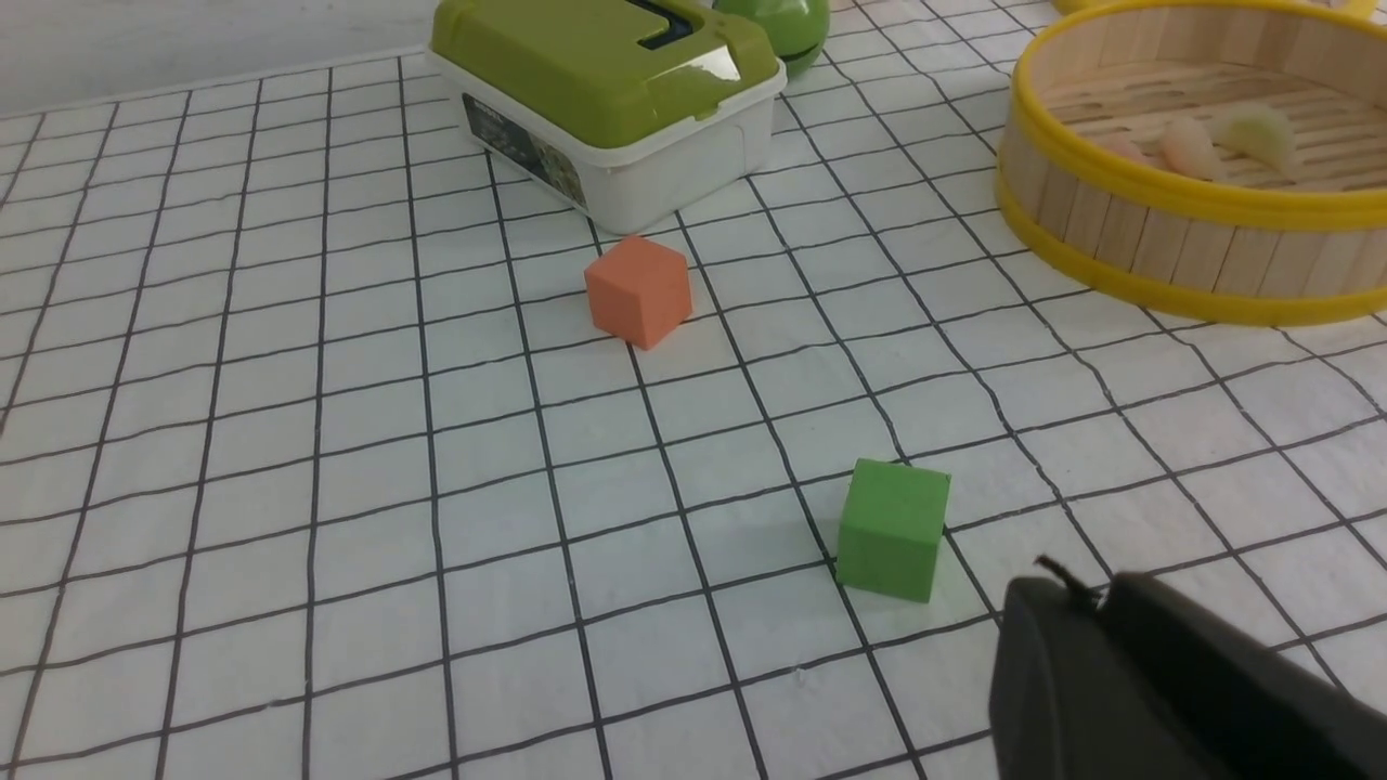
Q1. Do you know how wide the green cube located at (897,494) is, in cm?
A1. Roughly 3.4 cm.

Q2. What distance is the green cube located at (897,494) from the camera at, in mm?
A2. Roughly 348 mm.

